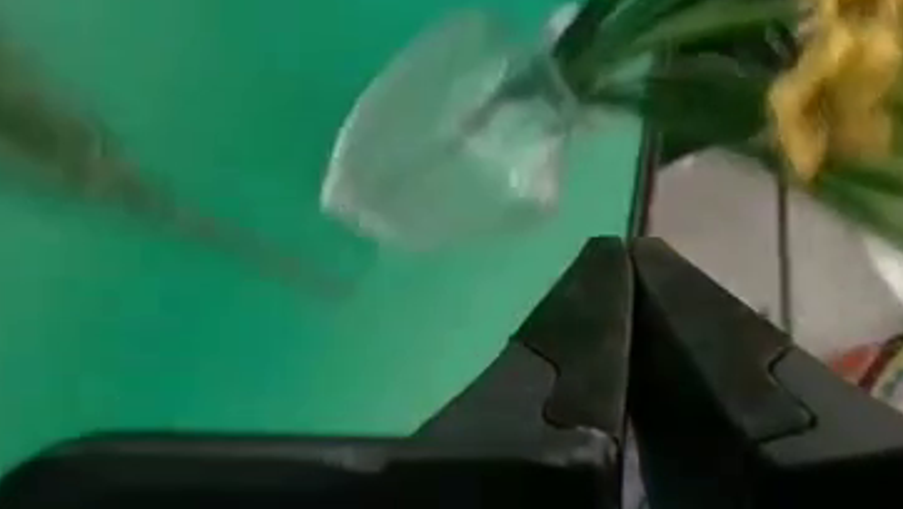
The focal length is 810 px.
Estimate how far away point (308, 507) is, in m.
0.04
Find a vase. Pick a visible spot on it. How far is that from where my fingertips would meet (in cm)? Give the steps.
Where the fingertips would meet: at (601, 277), depth ≈ 11.0 cm
Vase: at (445, 175), depth ≈ 29.8 cm
Ahead = object depth - fingertip depth = 29.8 - 11.0 = 18.8 cm
Right of the fingertips ≈ -4.0 cm
Down from the fingertips ≈ -0.4 cm
Straight-line distance = √(ahead² + right² + down²) = √(18.8² + (-4.0)² + (-0.4)²) = 19.2 cm
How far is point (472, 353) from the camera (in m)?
0.38
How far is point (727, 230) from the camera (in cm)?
214.1
